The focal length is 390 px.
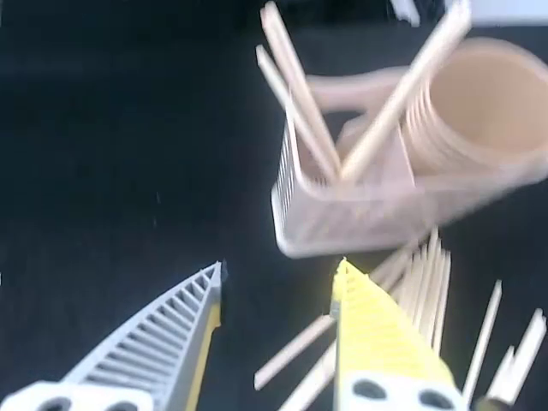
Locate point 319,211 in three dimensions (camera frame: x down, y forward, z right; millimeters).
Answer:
(8, 278, 39)

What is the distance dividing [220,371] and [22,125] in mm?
313

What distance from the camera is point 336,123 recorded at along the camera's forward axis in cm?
40.2

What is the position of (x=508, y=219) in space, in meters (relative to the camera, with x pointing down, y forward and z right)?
(0.018, 0.375, 0.234)

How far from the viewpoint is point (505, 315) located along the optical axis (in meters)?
0.347

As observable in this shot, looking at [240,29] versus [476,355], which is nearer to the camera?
[476,355]

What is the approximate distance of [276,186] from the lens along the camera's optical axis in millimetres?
371

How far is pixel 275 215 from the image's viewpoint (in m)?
0.368

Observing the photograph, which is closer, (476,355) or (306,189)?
(306,189)

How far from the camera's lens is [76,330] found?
1.091ft

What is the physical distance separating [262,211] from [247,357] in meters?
0.129

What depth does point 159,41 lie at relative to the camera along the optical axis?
431 millimetres

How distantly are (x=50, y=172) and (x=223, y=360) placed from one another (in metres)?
0.245

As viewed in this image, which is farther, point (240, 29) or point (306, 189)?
point (240, 29)

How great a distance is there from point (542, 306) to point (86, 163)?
0.449m

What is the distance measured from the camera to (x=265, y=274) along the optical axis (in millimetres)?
348

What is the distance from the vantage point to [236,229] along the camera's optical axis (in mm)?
364

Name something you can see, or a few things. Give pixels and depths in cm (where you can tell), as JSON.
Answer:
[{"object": "paper cups", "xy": [480, 112]}, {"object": "basket", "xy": [342, 222], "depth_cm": 30.4}, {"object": "chopsticks", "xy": [300, 102]}]
